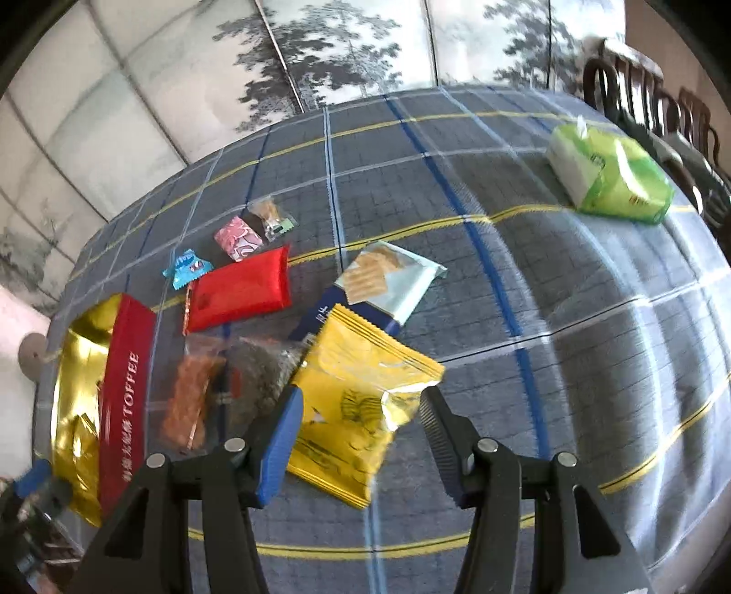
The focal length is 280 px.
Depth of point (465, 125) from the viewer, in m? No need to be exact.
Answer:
0.29 m
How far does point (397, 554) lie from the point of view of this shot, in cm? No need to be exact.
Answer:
12 cm
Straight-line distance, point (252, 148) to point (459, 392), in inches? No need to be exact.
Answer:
18 in
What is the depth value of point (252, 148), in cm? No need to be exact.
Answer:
37 cm
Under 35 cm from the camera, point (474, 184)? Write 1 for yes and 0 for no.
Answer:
1
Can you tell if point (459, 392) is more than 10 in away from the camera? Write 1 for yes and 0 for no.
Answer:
0
